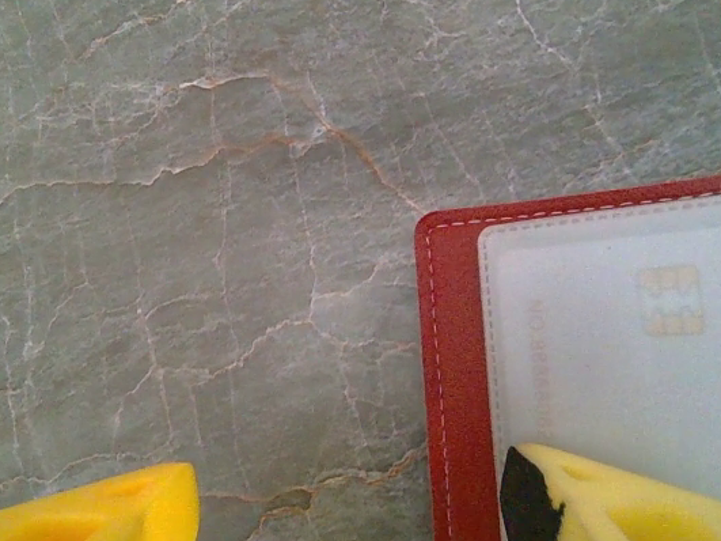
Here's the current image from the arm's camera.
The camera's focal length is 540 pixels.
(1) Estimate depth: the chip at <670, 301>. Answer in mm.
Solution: 92 mm
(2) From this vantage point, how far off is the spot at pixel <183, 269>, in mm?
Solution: 126 mm
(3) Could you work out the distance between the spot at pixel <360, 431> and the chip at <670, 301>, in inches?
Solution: 2.5 in
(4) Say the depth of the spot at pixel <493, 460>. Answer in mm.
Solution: 100 mm
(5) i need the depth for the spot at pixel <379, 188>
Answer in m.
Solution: 0.116 m
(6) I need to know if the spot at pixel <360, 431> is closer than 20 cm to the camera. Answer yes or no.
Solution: yes
